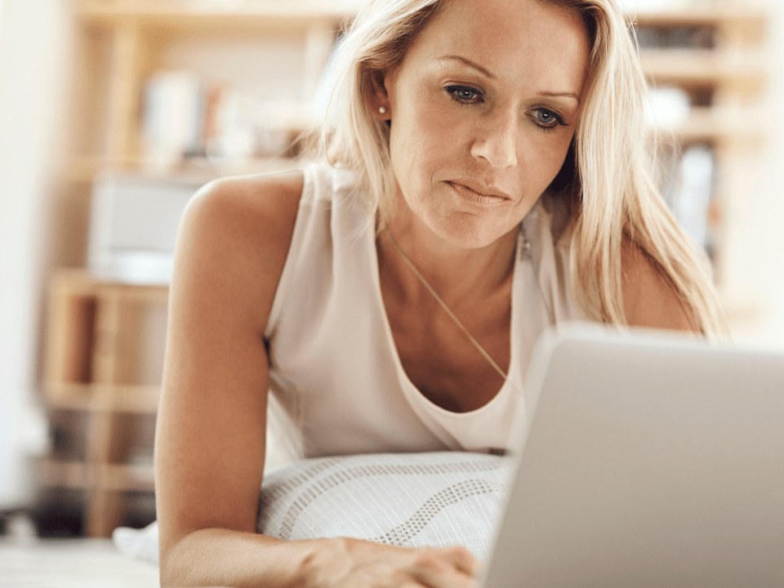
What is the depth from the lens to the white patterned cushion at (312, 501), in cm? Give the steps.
Edges: (117, 528), (497, 523)
True size parallel to the image plane ≈ 34.8 cm
Size in the image = √((497 - 117)² + (528 - 523)²) = 380 px
Focal length ≈ 850 px
Depth = focal length × true size / size in the image = 850 × 34.8 / 380 = 77.8 cm
